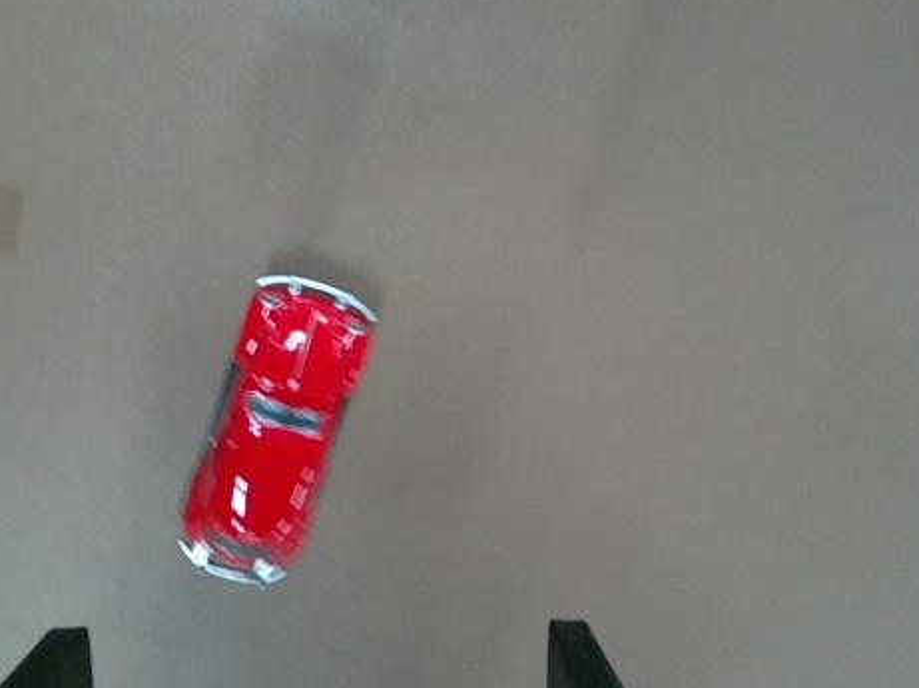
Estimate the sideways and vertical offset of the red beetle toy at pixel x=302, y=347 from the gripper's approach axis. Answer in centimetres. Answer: left by 1.4 cm; up by 5.3 cm
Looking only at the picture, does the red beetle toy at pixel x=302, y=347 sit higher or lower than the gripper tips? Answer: higher
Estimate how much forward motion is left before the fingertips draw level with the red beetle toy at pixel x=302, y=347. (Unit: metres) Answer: 0.104 m
